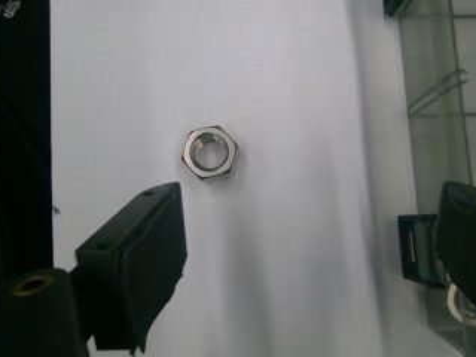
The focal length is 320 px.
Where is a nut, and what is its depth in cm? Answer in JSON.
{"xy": [207, 136], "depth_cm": 13.5}
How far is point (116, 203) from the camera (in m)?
0.14
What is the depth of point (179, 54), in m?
0.14
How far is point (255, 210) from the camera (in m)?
0.14
